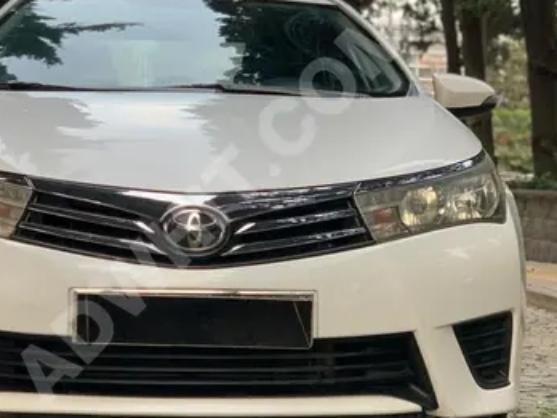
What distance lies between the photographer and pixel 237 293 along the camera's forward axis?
3.51 m

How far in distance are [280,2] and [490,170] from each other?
5.51 ft

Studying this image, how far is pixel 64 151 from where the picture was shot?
12.2 feet

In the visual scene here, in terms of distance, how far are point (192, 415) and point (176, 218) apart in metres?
0.55

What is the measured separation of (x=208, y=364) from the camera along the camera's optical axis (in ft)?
11.8

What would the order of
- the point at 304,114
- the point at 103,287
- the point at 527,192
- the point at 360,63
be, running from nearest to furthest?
1. the point at 103,287
2. the point at 304,114
3. the point at 360,63
4. the point at 527,192

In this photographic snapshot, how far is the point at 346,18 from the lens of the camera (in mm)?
5440

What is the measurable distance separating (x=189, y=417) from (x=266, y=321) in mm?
342

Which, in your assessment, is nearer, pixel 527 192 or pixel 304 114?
pixel 304 114

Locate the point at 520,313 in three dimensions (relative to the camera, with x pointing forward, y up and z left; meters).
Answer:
(3.99, -0.32, -0.75)

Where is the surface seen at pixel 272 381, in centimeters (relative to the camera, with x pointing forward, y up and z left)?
(362, -49, 2)

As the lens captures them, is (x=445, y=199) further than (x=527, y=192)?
No

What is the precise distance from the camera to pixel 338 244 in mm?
3631

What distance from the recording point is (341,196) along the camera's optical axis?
3652 millimetres

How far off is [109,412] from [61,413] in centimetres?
13

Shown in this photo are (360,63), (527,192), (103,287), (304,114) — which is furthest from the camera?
(527,192)

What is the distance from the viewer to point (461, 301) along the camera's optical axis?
12.3 ft

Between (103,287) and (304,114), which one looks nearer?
(103,287)

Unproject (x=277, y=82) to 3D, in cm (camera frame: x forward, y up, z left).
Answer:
(467, 46, 0)

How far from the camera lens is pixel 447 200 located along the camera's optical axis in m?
3.86

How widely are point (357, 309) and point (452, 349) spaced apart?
0.35 metres

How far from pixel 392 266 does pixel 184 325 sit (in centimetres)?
61

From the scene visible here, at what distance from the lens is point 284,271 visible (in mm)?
3533
